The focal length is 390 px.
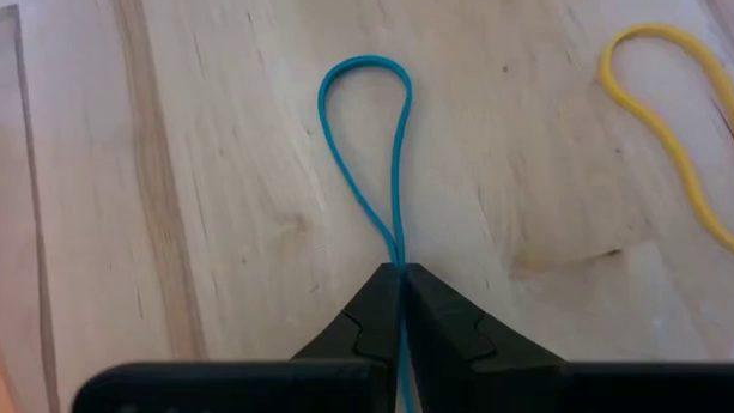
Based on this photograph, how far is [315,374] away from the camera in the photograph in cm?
3.4

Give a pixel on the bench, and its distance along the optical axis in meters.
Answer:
(220, 235), 0.104 meters

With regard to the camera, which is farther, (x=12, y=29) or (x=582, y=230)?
(x=12, y=29)

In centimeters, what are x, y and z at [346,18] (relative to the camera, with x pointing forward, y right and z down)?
(11.5, -0.6, -5.6)

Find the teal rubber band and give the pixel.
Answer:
[369,138]

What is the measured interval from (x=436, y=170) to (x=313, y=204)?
34 mm

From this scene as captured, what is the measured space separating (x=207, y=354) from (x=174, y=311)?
15 mm

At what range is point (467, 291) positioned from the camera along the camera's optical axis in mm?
98

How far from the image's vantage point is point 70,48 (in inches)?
4.64

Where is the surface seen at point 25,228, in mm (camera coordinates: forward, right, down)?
(107, -96, 6)

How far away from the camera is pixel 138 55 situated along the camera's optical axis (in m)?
0.116

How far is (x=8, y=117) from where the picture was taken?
114 mm

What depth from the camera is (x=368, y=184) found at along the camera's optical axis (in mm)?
105

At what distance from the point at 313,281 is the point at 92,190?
0.068 meters

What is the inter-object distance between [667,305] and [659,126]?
0.047m

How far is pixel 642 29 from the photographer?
10.9 cm

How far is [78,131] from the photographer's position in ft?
0.369

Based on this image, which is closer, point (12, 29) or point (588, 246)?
point (588, 246)
